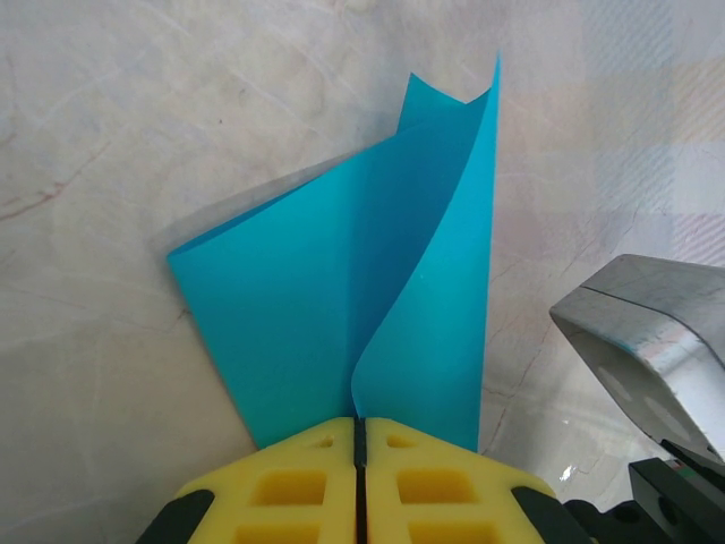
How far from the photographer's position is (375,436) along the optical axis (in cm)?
7.9

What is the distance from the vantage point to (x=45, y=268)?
0.06 metres

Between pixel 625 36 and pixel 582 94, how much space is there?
0.05 m

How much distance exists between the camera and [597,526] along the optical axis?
0.11 metres

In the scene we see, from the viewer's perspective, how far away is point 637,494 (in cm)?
12.5

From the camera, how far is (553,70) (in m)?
0.14

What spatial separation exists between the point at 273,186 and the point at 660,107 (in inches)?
9.26

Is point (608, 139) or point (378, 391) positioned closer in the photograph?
point (378, 391)

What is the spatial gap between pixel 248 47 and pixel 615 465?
0.27m

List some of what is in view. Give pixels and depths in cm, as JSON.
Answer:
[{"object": "desk", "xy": [92, 170], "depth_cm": 5.7}, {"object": "folded paper", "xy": [340, 295], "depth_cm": 8.6}]

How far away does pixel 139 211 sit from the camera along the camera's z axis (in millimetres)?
62

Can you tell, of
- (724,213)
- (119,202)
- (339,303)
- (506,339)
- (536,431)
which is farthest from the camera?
(724,213)

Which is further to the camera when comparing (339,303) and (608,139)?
(608,139)

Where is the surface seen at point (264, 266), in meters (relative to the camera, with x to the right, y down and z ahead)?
(-0.015, -0.001, 0.075)

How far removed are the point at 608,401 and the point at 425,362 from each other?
0.17m

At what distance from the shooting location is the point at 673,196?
0.26 metres

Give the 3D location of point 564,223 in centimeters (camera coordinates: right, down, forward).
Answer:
(7.5, -1.8, 16.0)

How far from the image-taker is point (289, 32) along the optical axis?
0.245 feet
